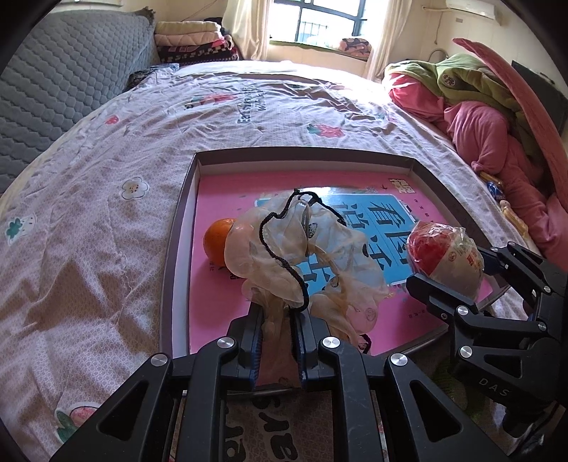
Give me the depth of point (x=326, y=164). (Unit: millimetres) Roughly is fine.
About 251 millimetres
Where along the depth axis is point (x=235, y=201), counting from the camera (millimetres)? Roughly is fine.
About 206 millimetres
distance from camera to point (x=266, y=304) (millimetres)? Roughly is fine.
About 102 millimetres
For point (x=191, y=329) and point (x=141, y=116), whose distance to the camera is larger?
Point (x=141, y=116)
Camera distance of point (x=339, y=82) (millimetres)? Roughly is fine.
About 654 millimetres
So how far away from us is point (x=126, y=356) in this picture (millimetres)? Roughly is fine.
About 104 millimetres
